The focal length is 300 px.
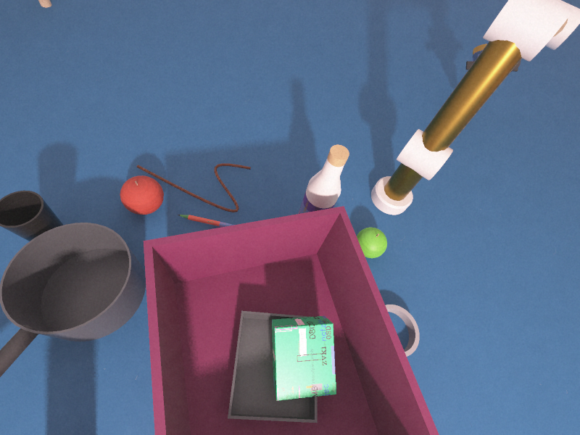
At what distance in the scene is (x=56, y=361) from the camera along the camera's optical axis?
466 mm

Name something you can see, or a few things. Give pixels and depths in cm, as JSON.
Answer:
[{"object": "pen", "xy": [205, 220], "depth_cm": 61.2}, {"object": "box", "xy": [303, 357], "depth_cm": 44.8}, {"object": "pot", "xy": [69, 287], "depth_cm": 51.8}]

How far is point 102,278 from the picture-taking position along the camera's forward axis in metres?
0.53

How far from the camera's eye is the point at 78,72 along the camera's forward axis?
77.8 centimetres

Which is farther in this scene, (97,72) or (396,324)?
(97,72)

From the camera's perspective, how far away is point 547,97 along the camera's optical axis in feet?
3.44

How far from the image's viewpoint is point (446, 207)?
28.94 inches

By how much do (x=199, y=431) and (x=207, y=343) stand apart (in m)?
0.12

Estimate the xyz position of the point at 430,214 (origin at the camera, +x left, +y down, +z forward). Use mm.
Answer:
(-336, -8, 717)

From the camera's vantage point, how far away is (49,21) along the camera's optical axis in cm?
85.9

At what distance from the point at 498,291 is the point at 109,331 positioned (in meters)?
0.76

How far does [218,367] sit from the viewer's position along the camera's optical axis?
492 millimetres

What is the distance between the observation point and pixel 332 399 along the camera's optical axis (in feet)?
1.62

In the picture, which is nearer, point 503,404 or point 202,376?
point 202,376

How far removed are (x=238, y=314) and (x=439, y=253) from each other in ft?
1.49

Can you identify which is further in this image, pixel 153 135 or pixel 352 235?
pixel 153 135

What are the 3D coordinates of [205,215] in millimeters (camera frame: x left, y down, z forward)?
(177, -4, 628)

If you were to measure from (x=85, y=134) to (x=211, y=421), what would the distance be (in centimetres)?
65.1
